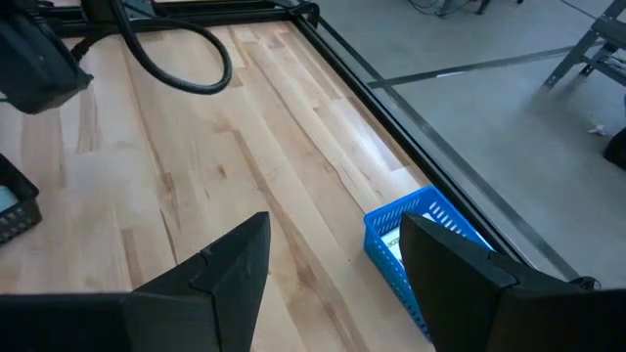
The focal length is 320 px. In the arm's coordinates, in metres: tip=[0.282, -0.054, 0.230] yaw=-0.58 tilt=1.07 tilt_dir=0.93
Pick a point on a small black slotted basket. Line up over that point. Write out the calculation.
Small black slotted basket: pixel (21, 216)
Going straight down, the gripper lands: below the image
Error right in the image ≈ -0.267 m
Error up in the image ≈ 0.107 m
Image right, in the arm's axes = (cos(yaw), sin(yaw)) = (cos(-0.58), sin(-0.58)) = (0.836, -0.548)
Image up, in the arm's axes = (-sin(yaw), cos(yaw)) = (0.548, 0.836)
Move = error right × image right + error up × image up = -0.267 × (0.836, -0.548) + 0.107 × (0.548, 0.836) = (-0.165, 0.236) m
Target = tip + move = (0.282, -0.054) + (-0.165, 0.236) = (0.117, 0.182) m
Length of the move = √((-0.165)² + 0.236²) = 0.288 m
Lined up already (within 0.02 m)? 0.288 ≥ 0.02, so no
